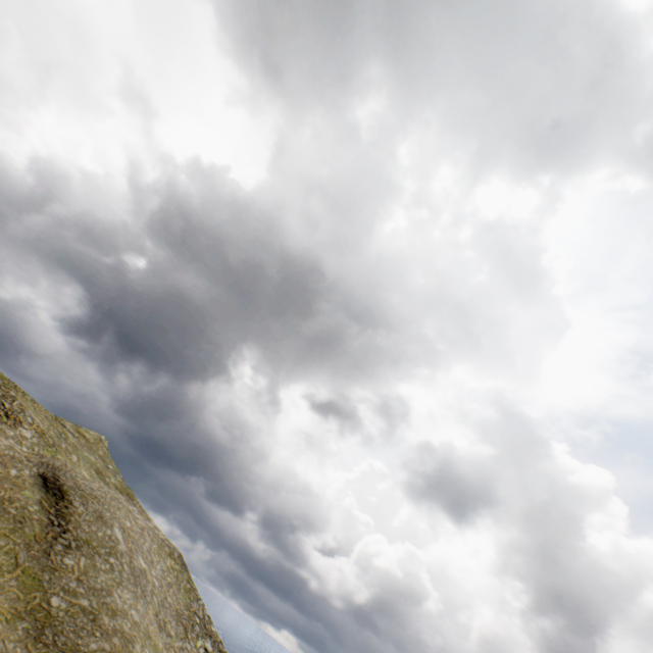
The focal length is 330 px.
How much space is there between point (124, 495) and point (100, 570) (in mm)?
30142

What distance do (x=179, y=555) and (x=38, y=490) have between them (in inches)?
998

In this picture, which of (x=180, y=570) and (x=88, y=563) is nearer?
(x=88, y=563)

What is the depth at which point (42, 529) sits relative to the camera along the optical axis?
23.6 metres

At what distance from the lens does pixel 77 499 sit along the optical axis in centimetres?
2944

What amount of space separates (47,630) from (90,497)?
1521 cm

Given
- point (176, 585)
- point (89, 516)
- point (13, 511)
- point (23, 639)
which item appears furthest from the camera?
point (176, 585)

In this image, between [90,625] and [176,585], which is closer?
[90,625]

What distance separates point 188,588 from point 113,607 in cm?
2189

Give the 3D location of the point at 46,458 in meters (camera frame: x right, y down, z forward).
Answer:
(-28.58, 13.48, 33.31)

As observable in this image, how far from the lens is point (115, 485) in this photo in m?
50.0

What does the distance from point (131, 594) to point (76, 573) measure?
616 cm

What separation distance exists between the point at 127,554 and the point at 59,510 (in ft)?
24.0

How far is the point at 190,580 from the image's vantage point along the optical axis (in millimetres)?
42312

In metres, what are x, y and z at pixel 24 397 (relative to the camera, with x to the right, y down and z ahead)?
(-37.25, 8.76, 40.34)

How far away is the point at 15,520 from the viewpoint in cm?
2248

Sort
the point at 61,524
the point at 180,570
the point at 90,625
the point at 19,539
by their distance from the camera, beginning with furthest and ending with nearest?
the point at 180,570
the point at 61,524
the point at 19,539
the point at 90,625

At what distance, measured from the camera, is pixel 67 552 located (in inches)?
921

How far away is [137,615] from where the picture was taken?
24562 mm

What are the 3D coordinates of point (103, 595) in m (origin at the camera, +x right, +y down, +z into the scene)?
(-15.62, 18.84, 22.88)

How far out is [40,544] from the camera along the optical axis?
2230cm

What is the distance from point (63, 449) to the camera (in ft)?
128

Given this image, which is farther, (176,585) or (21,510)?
(176,585)
